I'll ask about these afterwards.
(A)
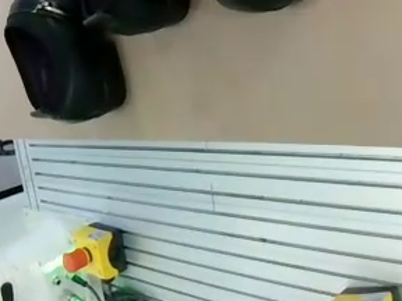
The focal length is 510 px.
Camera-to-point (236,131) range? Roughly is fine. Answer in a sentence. In this image, the depth of point (236,131) is roughly 479 mm.
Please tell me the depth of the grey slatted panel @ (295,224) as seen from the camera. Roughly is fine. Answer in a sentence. Seen from the camera, the grey slatted panel @ (295,224) lies at a depth of 629 mm.
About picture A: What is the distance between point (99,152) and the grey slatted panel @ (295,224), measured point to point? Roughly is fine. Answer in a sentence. The segment joining point (99,152) and the grey slatted panel @ (295,224) has a length of 374 mm.
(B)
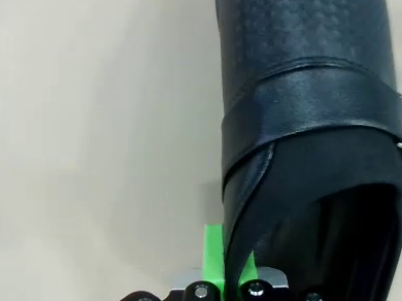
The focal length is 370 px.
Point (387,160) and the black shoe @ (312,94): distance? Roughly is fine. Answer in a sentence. The segment joining point (387,160) and the black shoe @ (312,94) has a length of 30 mm.
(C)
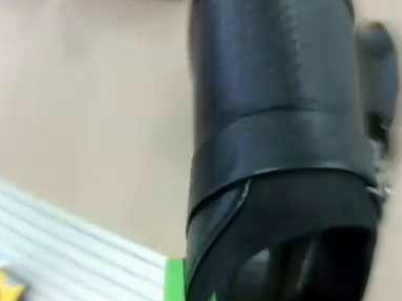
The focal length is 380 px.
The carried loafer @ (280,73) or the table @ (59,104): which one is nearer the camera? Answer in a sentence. In the comparison between the carried loafer @ (280,73) and the table @ (59,104), the closer to the camera is the carried loafer.
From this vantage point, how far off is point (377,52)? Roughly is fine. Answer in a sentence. From the lens, point (377,52) is about 436 mm away.
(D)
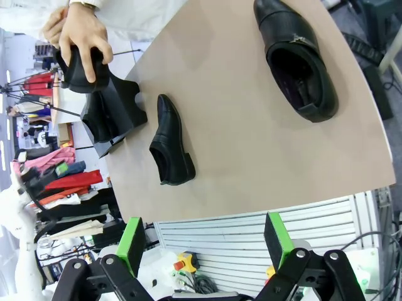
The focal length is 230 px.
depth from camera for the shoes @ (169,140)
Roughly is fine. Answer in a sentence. The distance from the camera to the shoes @ (169,140) is 609 mm.
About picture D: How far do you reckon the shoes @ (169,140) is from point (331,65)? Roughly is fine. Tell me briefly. Straight-line distance, the shoes @ (169,140) to point (331,65): 433 mm.
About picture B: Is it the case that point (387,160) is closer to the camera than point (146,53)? Yes.
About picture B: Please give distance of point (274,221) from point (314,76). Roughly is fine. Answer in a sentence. Measured point to point, point (274,221) and point (314,76) are 46 mm apart.
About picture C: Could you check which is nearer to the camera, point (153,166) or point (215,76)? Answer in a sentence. For point (153,166) versus point (215,76), closer to the camera is point (215,76).
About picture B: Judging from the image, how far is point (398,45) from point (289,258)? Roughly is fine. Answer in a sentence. Point (289,258) lies at a distance from point (398,45) of about 136 mm.
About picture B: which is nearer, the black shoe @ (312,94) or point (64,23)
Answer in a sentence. Comparing how far the black shoe @ (312,94) and point (64,23) are from the camera, the nearer is the black shoe @ (312,94).
